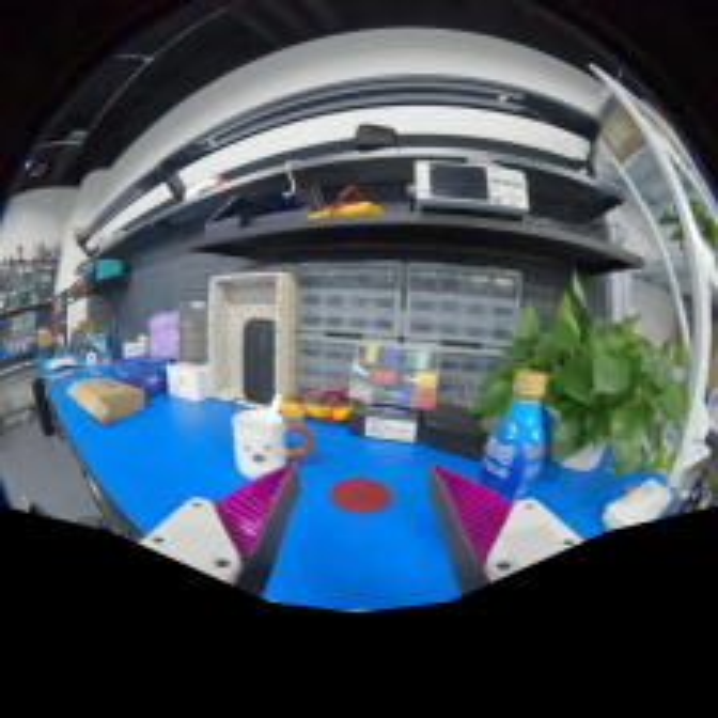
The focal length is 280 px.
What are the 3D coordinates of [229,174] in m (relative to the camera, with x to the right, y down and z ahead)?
(-0.558, -0.775, 0.896)

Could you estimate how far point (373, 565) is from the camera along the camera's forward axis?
0.24 metres

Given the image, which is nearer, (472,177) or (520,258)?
(472,177)

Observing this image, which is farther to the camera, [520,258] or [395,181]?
[395,181]

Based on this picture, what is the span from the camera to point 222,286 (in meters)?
0.72

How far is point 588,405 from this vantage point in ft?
0.94

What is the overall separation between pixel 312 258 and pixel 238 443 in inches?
25.46

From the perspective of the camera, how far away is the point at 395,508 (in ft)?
1.15

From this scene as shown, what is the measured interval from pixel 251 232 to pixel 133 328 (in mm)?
1245

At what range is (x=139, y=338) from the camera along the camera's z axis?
1.11 m

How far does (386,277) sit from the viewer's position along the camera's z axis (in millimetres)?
640

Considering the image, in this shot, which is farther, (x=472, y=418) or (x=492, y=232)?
(x=472, y=418)

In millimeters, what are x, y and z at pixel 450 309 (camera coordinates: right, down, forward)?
(204, -110, 610)

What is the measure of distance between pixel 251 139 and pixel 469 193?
0.81m

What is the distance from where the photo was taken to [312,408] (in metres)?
0.63

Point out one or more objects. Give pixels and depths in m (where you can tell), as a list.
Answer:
- white cup (261,440): 0.370 m
- blue bottle (517,440)
- plant (610,379)

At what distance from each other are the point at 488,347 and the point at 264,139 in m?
0.97

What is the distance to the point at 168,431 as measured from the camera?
491 mm
